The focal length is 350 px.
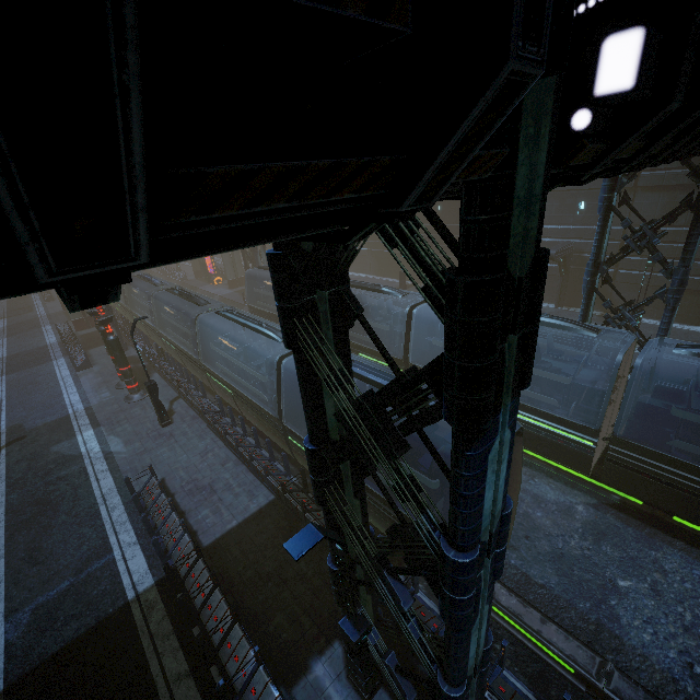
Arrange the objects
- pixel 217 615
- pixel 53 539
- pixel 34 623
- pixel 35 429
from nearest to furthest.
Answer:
pixel 217 615 < pixel 34 623 < pixel 53 539 < pixel 35 429

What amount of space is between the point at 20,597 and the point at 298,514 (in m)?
8.58

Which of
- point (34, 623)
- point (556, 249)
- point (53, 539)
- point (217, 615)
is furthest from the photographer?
point (556, 249)

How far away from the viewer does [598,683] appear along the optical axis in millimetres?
7934

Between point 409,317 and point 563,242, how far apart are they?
1623 cm

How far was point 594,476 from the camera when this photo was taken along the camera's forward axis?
43.1 feet

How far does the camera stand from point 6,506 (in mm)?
14039

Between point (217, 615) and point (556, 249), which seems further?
point (556, 249)

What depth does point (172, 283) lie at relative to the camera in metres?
51.4

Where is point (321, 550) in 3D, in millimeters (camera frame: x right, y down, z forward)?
(-916, 6344, 11062)

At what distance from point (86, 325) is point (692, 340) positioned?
155 ft

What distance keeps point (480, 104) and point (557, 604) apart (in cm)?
1323

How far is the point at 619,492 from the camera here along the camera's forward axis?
12.9m

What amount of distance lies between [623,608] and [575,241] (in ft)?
76.0

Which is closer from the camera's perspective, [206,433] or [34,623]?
[34,623]

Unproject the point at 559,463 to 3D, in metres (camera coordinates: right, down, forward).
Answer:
(8.00, 4.32, 13.37)

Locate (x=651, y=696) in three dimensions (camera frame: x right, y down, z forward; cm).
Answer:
(659, 758, 766)

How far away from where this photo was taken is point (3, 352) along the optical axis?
30.2 metres

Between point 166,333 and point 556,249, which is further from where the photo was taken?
point 166,333

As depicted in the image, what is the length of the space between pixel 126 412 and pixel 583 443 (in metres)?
21.8

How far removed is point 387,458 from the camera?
408 centimetres

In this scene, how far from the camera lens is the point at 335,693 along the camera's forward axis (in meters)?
7.93

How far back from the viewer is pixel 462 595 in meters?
3.93
